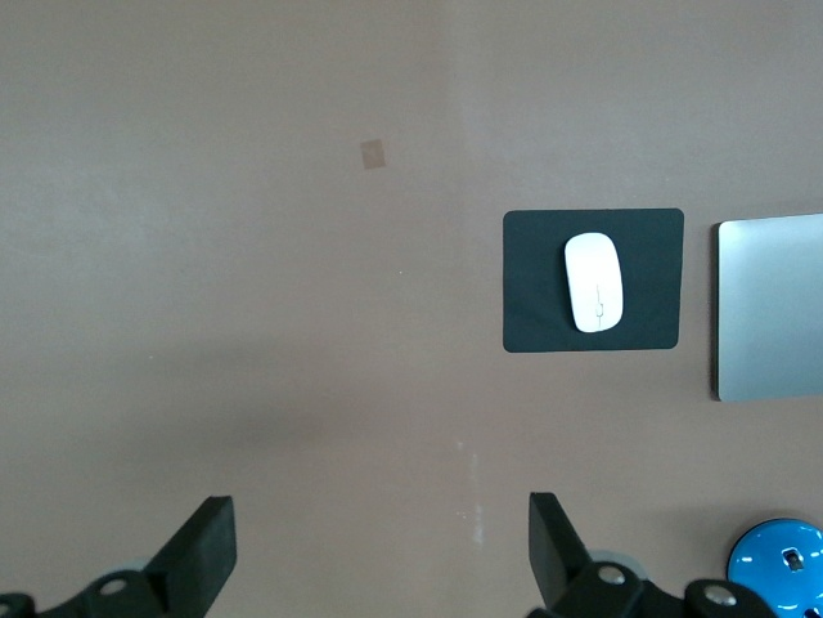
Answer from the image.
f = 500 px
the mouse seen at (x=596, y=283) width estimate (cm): 6
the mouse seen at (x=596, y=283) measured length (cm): 11
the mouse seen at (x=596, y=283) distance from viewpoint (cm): 57
